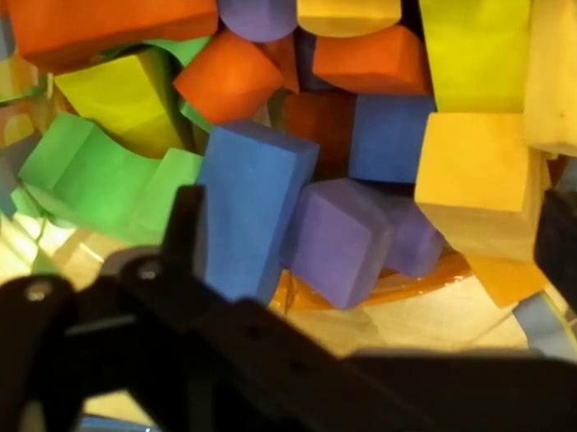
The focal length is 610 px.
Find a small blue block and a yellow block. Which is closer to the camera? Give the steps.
Small blue block: at (389, 116), depth ≈ 26.2 cm
Yellow block: at (348, 5), depth ≈ 21.7 cm
Depths: 21.7 < 26.2
Closer to the camera: yellow block
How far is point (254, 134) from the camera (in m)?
0.245
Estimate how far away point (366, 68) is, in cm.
23.2
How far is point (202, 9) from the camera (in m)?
0.227
